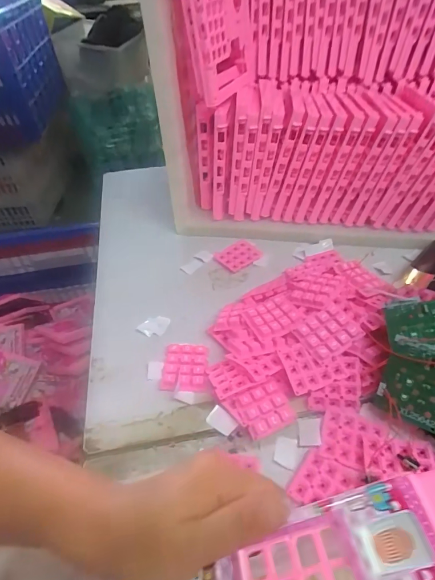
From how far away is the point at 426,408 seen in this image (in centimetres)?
32.2

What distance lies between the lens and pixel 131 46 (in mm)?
1828

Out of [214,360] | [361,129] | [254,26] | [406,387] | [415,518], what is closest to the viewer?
[415,518]

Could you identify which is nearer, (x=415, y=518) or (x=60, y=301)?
(x=415, y=518)

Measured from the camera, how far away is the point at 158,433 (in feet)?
1.162

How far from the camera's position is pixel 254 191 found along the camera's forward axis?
0.548 meters

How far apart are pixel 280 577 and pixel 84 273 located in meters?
1.109

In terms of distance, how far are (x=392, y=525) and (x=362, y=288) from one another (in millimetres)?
290

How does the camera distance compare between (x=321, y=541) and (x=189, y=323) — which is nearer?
(x=321, y=541)

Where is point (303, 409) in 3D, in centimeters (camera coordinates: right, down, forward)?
(8.9, 12.3, 36.7)

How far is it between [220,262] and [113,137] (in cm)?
162.4

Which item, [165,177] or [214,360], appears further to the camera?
[165,177]

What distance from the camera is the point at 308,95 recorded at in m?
0.567

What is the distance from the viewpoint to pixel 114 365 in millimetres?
413

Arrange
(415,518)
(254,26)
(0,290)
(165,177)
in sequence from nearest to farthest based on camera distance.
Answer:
(415,518), (254,26), (165,177), (0,290)

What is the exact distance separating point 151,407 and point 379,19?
23.54 inches

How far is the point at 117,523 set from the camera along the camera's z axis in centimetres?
20.6

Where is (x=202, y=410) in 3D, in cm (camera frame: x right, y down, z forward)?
(-1.5, 12.5, 37.0)

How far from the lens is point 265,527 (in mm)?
183

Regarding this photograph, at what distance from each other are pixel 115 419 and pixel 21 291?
96.3 cm

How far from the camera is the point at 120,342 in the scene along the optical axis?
438 mm

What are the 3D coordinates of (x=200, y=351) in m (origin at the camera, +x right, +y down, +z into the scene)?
(-0.020, 0.072, 0.413)

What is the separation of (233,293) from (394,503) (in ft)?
1.115
